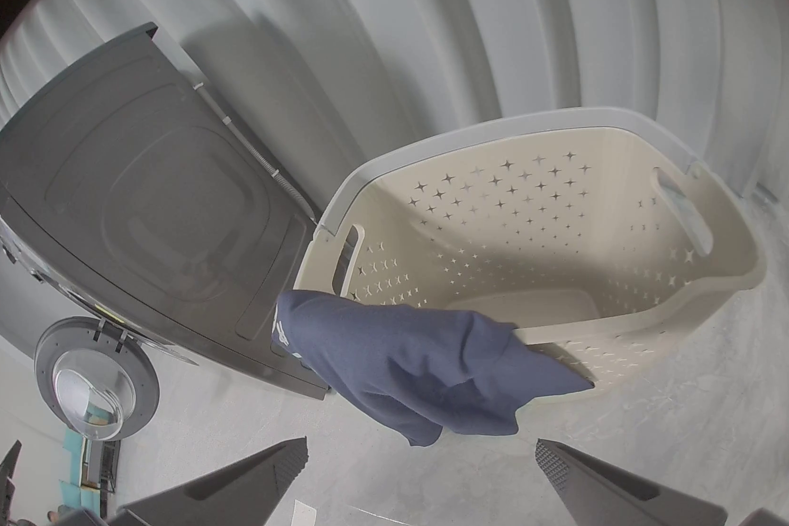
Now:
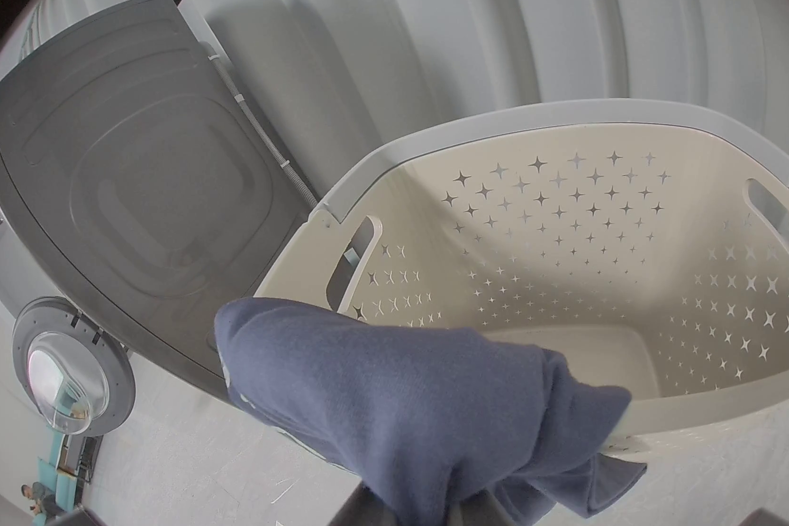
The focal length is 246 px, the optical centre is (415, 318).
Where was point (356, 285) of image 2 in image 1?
[350, 276]
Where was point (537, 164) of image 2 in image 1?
[477, 171]
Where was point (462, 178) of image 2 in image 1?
[420, 187]
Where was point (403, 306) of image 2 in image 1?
[386, 287]
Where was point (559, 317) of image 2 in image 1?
[518, 284]
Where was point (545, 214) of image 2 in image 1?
[489, 207]
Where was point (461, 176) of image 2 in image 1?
[420, 185]
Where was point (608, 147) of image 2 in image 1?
[533, 152]
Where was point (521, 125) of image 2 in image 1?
[461, 143]
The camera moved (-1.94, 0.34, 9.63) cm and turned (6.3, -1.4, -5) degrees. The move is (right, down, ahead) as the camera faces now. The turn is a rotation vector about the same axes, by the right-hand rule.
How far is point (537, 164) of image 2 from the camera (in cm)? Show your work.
Match in image 1: (477, 171)
Lens distortion: too large to triangulate
Depth ≈ 20.7 cm
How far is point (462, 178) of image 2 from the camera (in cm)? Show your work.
Match in image 1: (420, 187)
Lens distortion: too large to triangulate
Depth ≈ 24.0 cm
